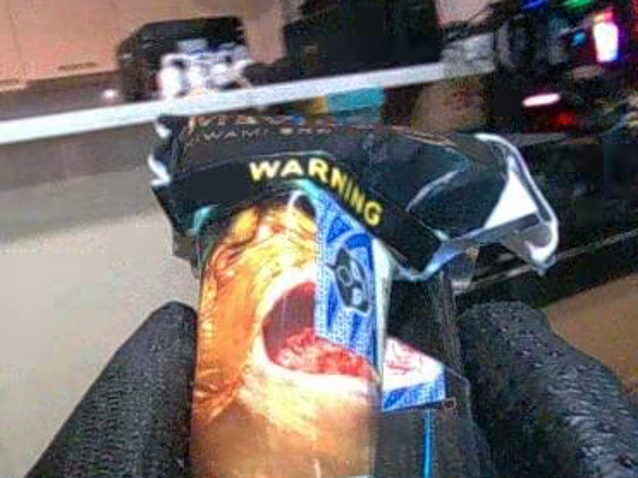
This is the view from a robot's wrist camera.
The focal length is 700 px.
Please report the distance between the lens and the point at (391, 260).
From the viewpoint of this photo, the point at (391, 260) is 3.8 in away.
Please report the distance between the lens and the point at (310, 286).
From the viewpoint of this photo, the point at (310, 286) is 3.4 in away.
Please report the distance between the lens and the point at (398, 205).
From the viewpoint of this photo, the point at (398, 205) is 3.9 in away.
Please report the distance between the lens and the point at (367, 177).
From the viewpoint of this photo, the point at (367, 177) is 3.9 in away.
